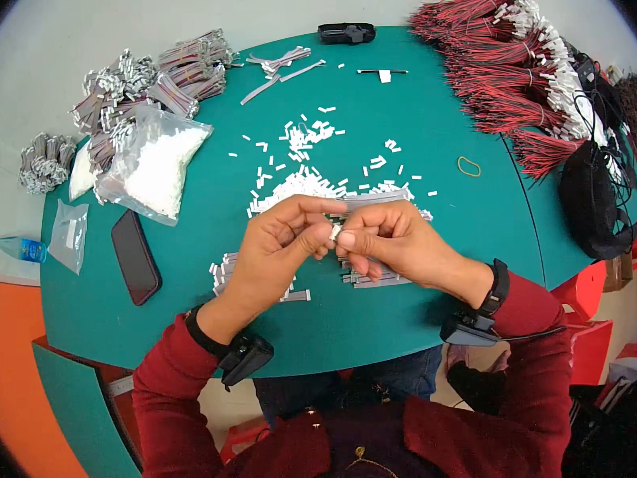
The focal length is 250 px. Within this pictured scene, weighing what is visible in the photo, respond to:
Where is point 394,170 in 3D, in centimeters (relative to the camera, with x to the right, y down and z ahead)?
(10.3, -9.1, 31.1)

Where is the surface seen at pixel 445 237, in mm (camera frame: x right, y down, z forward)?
(170, -2, 295)

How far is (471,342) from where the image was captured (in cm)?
20.9

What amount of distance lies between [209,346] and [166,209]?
219 mm

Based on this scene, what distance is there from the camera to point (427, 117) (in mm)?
319

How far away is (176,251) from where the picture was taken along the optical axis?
321 millimetres

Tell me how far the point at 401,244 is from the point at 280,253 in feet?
0.34

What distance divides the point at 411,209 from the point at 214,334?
222 millimetres

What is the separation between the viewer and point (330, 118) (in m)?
0.33

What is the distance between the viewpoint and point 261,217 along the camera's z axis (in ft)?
0.68

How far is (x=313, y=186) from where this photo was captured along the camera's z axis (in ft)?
1.03

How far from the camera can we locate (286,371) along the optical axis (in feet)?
0.94

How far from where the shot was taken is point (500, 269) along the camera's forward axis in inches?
8.29

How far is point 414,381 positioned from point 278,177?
1.507 ft

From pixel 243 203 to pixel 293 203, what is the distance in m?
0.14

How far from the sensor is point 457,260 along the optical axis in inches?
7.92

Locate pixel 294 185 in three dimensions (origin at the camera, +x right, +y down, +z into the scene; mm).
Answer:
(-31, -70, 316)

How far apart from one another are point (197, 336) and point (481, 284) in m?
0.29
